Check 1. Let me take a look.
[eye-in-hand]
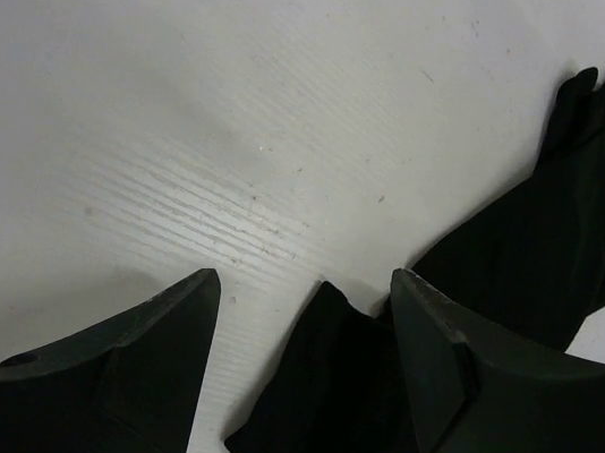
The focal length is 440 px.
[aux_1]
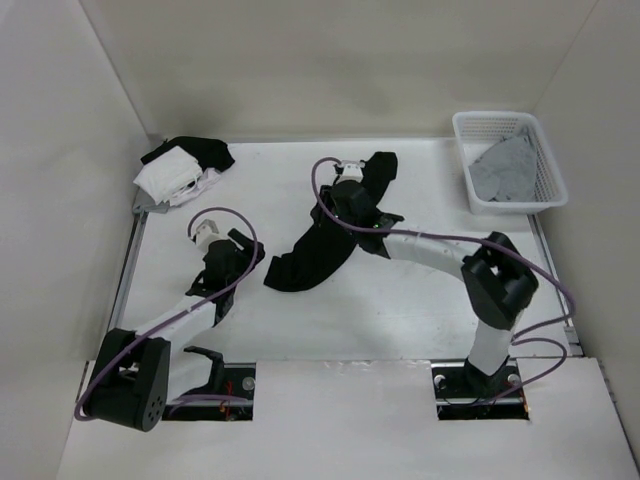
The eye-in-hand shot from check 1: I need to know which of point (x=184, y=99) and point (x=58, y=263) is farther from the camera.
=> point (x=184, y=99)
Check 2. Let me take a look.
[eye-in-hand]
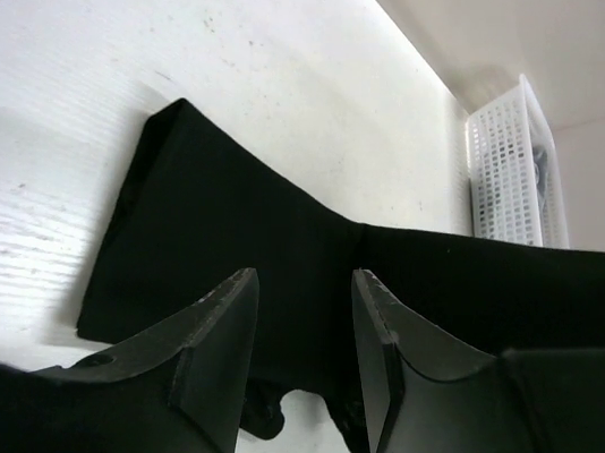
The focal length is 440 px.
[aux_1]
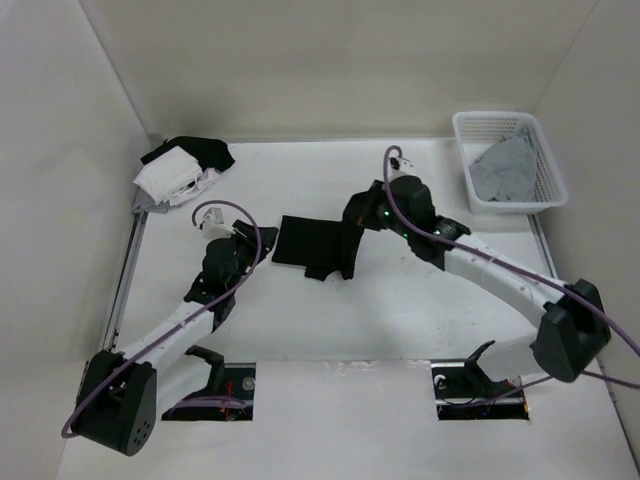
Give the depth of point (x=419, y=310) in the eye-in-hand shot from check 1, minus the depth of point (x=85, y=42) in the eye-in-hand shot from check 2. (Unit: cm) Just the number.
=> -14.5
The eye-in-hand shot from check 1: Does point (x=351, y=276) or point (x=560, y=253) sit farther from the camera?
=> point (x=560, y=253)
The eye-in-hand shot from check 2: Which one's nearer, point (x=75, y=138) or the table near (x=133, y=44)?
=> point (x=75, y=138)
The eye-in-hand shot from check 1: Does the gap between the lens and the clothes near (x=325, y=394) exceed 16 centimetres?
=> Yes.
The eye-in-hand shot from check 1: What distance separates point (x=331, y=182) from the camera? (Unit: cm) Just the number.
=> 22.5
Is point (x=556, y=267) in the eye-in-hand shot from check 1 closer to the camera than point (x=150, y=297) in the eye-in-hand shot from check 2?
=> No.
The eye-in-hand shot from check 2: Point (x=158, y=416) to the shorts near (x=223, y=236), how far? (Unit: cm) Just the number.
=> 22.8
